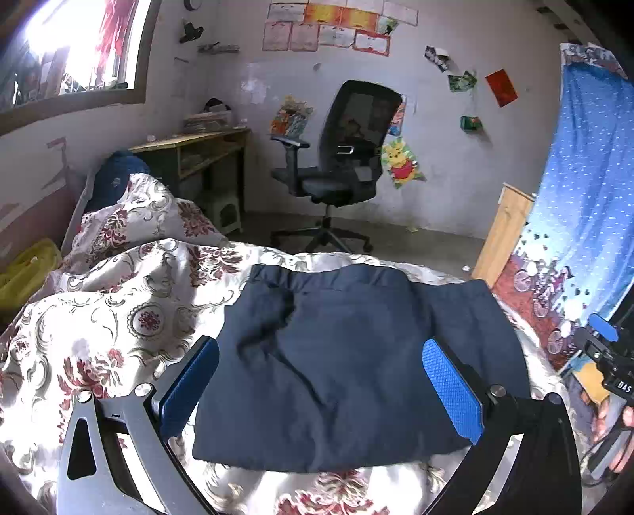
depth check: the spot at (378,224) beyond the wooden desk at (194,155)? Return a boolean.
True
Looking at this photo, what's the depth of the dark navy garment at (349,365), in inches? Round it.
~10 in.
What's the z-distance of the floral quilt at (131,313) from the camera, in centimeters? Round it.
~28 cm.
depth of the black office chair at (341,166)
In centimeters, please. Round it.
~99 cm.
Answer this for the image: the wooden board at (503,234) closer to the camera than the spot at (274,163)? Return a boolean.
True
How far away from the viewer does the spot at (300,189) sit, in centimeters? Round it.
~108 cm.
